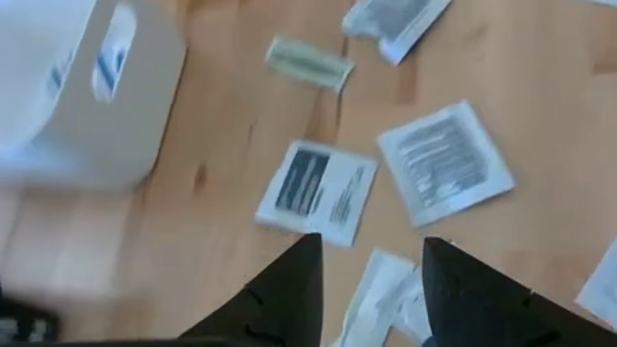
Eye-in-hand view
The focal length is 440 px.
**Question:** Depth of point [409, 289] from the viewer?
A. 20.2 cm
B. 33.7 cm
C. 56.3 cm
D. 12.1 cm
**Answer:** A

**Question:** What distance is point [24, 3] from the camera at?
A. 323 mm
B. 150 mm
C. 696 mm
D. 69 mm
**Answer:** A

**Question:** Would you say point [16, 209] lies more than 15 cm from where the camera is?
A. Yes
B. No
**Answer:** A

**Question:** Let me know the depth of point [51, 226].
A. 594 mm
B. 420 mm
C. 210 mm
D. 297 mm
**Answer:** D

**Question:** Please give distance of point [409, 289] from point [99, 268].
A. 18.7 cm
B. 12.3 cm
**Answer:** A

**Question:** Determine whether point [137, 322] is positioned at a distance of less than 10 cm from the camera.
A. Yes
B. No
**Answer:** B

